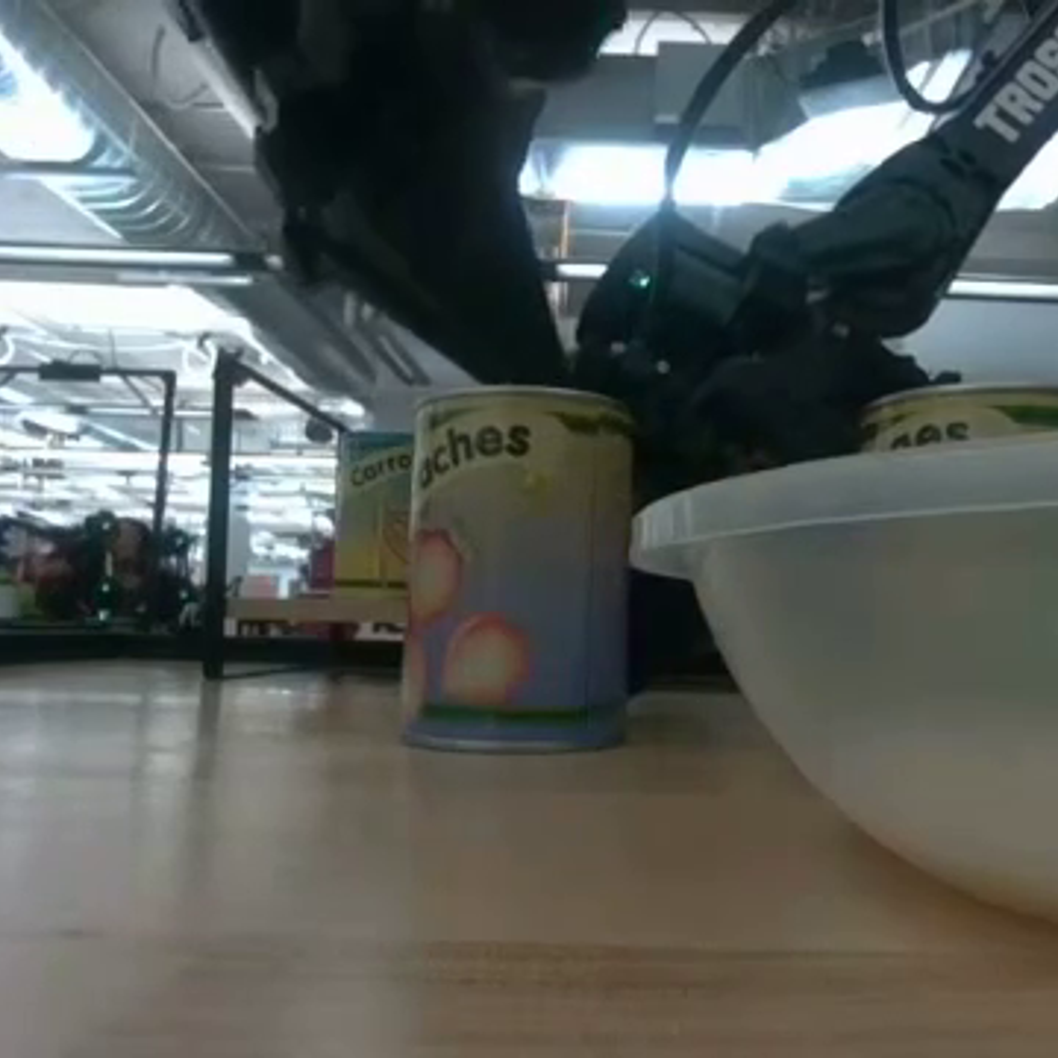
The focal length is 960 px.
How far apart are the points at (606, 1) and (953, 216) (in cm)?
19.3
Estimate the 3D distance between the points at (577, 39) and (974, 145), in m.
0.20
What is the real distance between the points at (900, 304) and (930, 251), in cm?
2.4
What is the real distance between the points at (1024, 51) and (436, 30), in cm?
31.2
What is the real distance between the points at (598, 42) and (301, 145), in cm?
9.5
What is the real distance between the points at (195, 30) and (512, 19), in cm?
8.6
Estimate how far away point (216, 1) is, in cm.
23.7
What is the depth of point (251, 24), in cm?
23.5
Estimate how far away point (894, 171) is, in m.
0.40
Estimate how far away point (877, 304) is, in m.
0.41
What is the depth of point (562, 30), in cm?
28.1
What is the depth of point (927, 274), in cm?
39.6
